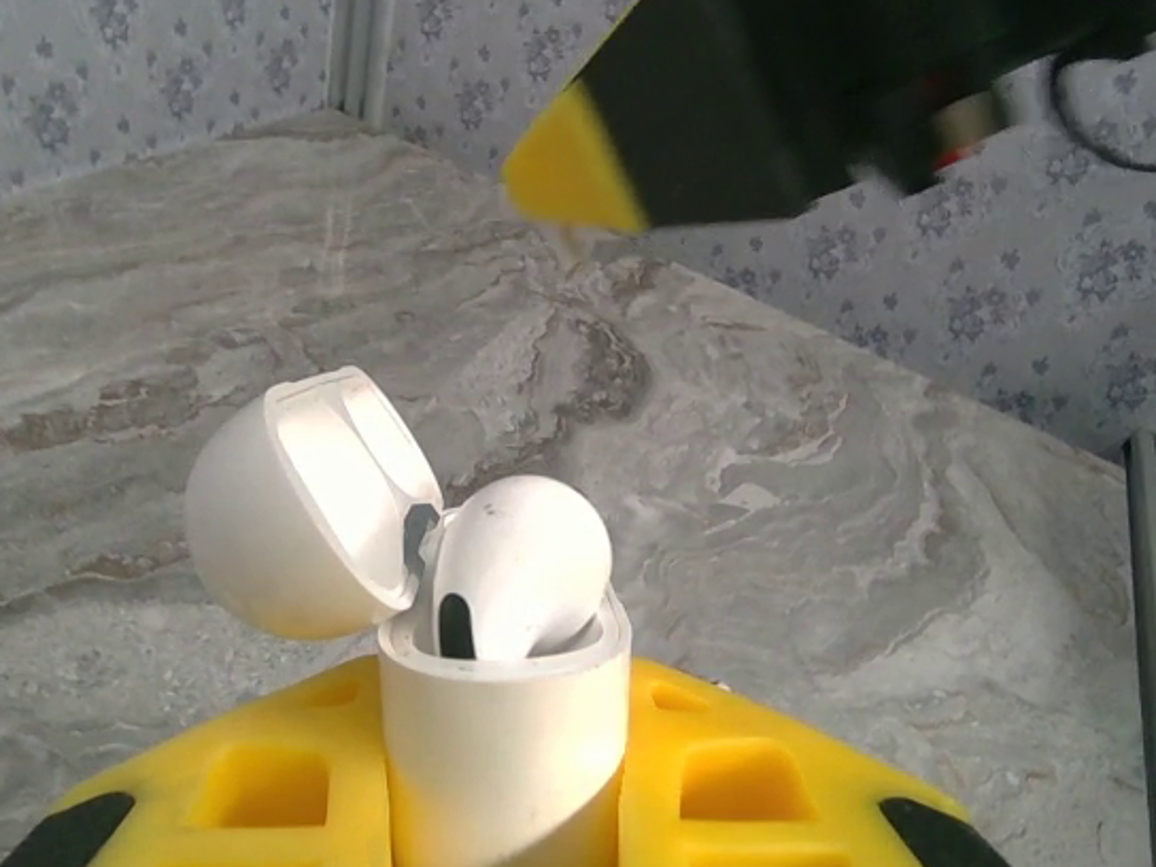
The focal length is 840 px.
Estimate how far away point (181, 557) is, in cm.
35.2
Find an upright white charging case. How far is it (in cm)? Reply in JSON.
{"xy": [502, 740], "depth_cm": 6.1}
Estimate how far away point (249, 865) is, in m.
0.054
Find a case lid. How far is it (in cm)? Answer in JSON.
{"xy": [307, 502], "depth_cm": 6.0}
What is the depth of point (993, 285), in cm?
61.8
